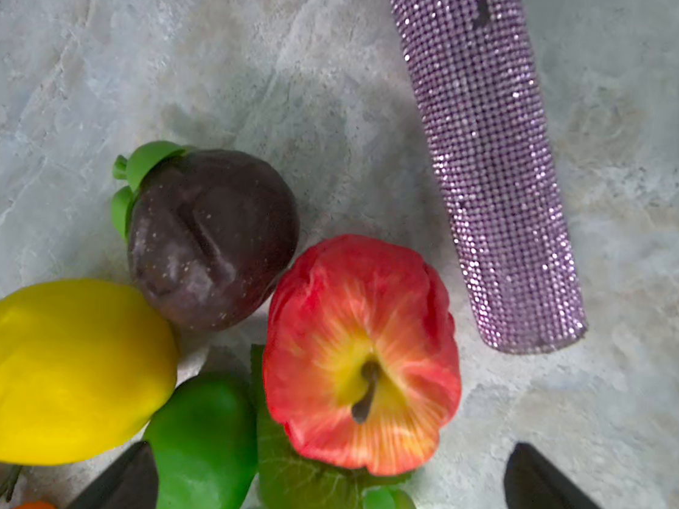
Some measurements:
**Would a person carrying the mangosteen over to the apple have to move it toward the right or the left side of the photo?**
right

**left or right: which way does the apple go to reach the sparkly tube?**
right

**In screen terms, is the apple up or down from the mangosteen?**
down

**which vertical way in the frame should the gripper move to line up with the sparkly tube?**
up

